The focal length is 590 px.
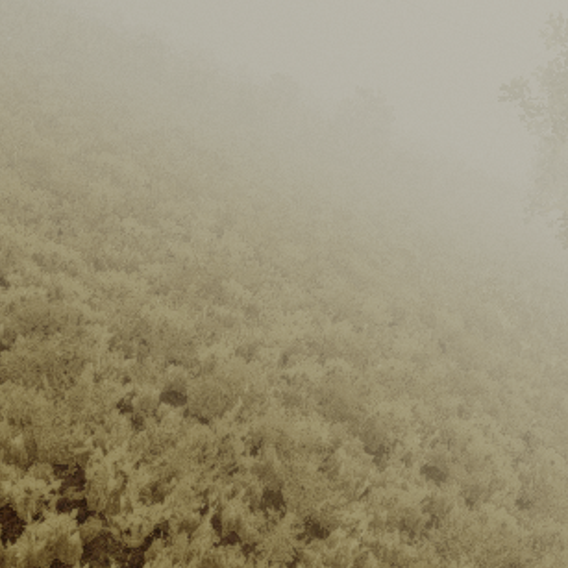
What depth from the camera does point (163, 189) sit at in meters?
12.9

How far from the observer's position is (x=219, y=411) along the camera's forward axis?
6.44m

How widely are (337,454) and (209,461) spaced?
163 cm

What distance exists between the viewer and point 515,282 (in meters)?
15.5

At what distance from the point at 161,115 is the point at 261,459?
653 inches

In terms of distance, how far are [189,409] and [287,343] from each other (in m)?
2.05

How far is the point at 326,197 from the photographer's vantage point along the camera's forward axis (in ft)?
63.6

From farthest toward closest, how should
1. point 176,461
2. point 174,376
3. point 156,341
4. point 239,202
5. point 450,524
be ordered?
point 239,202 → point 156,341 → point 174,376 → point 450,524 → point 176,461

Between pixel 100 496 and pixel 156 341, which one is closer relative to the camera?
pixel 100 496

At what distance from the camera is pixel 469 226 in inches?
895

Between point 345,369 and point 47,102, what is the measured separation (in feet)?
37.3

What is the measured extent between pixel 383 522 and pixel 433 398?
10.1 ft

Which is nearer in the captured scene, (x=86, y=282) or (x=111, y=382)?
(x=111, y=382)

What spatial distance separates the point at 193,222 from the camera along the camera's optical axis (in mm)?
11768

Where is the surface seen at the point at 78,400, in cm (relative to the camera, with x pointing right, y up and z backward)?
(-192, -112, -581)

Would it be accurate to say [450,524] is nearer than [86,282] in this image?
Yes

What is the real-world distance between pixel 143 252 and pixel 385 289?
4872 millimetres

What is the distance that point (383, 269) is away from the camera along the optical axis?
41.8ft

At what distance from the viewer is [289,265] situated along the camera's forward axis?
11296 millimetres

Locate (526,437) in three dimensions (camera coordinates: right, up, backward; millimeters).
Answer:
(3869, -2444, -8975)

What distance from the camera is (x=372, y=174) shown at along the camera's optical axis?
84.0ft

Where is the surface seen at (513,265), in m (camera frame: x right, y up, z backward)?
(7.89, 0.63, -19.57)

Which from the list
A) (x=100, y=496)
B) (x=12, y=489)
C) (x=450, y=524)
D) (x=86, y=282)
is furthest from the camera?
(x=86, y=282)
